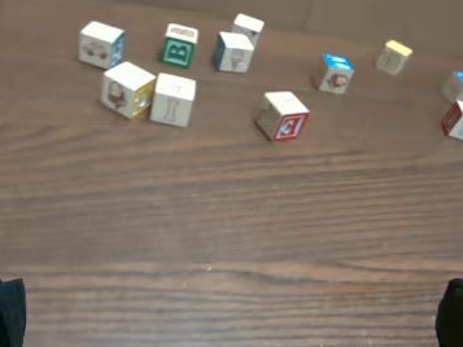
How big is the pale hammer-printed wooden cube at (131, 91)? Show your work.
Physical size ≈ 4.2 cm
Endpoints: (103, 76), (150, 102)
Size in the image = √((150 − 103)² + (102 − 76)²) = 54 px
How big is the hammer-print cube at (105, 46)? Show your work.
Physical size ≈ 3.8 cm
Endpoints: (80, 39), (122, 51)
Size in the image = √((122 − 80)² + (51 − 39)²) = 44 px
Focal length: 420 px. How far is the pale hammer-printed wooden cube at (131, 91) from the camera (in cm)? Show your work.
Depth = focal length × physical size / size in the image = 420 × 4.2 / 54 = 32.7 cm
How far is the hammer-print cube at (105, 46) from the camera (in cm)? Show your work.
Depth = focal length × physical size / size in the image = 420 × 3.8 / 44 = 36.3 cm
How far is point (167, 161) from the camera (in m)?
0.31
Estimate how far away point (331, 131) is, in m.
0.40
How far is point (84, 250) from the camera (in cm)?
23.8
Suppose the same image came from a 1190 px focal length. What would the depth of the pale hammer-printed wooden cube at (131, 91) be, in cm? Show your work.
Depth = focal length × physical size / size in the image = 1190 × 4.2 / 54 = 92.6 cm
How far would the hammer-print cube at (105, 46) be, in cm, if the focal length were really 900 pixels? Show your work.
Depth = focal length × physical size / size in the image = 900 × 3.8 / 44 = 77.7 cm
